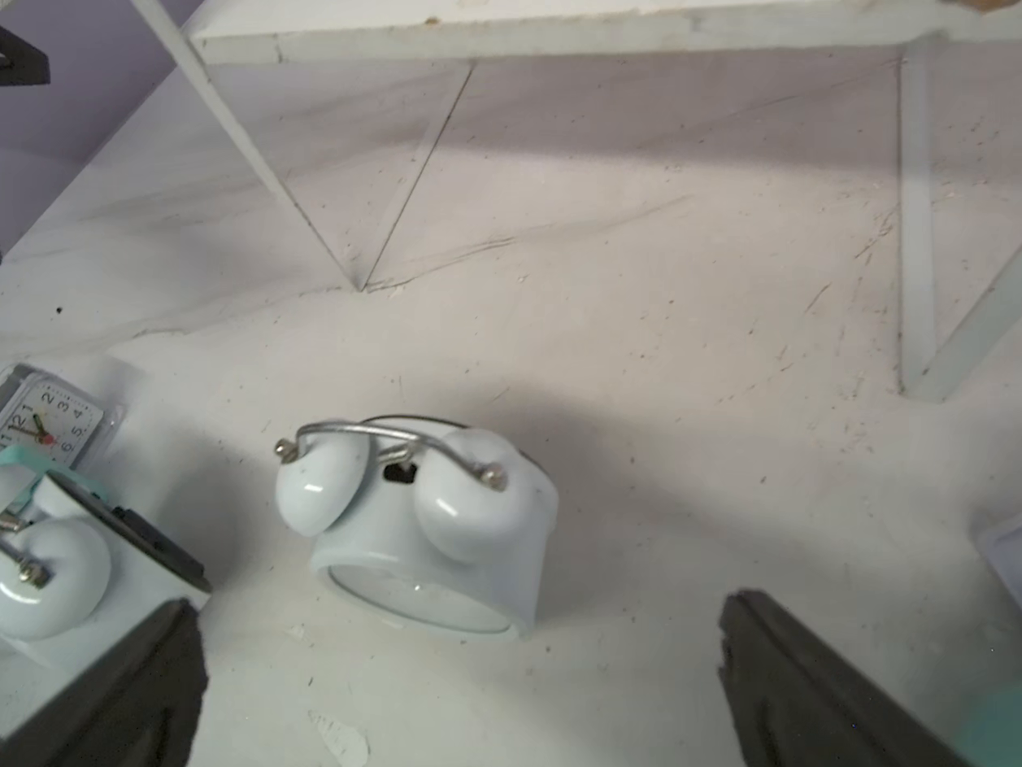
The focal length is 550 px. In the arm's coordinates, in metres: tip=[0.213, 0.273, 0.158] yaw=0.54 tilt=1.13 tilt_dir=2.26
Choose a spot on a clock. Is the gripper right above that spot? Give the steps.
Clock: pixel (36, 413)
Going straight down, the gripper lands at: (573, 694)
Error right in the image ≈ -0.279 m
Error up in the image ≈ 0.123 m
Image right, in the arm's axes = (cos(yaw), sin(yaw)) = (cos(0.54), sin(0.54)) = (0.858, 0.514)
Image up, in the arm's axes = (-sin(yaw), cos(yaw)) = (-0.514, 0.858)
Move = error right × image right + error up × image up = -0.279 × (0.858, 0.514) + 0.123 × (-0.514, 0.858) = (-0.303, -0.038) m
Target = tip + move = (0.213, 0.273) + (-0.303, -0.038) = (-0.090, 0.235) m
Distance to move = √((-0.303)² + (-0.038)²) = 0.305 m
Lined up (within 0.02 m)? 0.305 ≥ 0.02, so no
